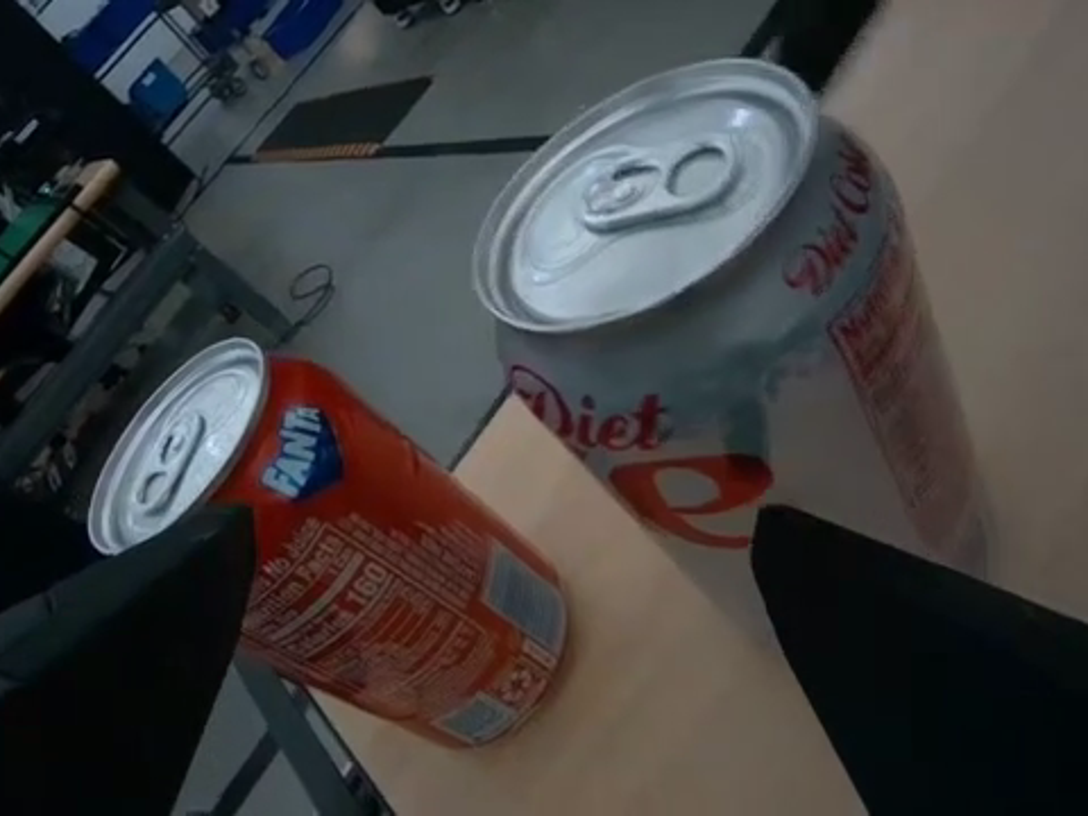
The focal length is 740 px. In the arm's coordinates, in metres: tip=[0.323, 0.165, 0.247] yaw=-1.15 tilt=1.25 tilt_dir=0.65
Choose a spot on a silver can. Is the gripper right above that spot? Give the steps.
Silver can: pixel (737, 341)
Going straight down, the gripper lands at: (739, 771)
Gap right in the image ≈ 0.040 m
Gap up in the image ≈ 0.009 m
Image right, in the arm's axes = (cos(yaw), sin(yaw)) = (cos(-1.15), sin(-1.15)) = (0.408, -0.913)
Image up, in the arm's axes = (-sin(yaw), cos(yaw)) = (0.913, 0.408)
Move = gap right × image right + gap up × image up = 0.040 × (0.408, -0.913) + 0.009 × (0.913, 0.408) = (0.025, -0.033) m
New position = tip + move = (0.323, 0.165) + (0.025, -0.033) = (0.348, 0.132) m
Distance to move = √(0.025² + (-0.033)²) = 0.041 m
Lined up (within 0.02 m)? 0.041 ≥ 0.02, so no
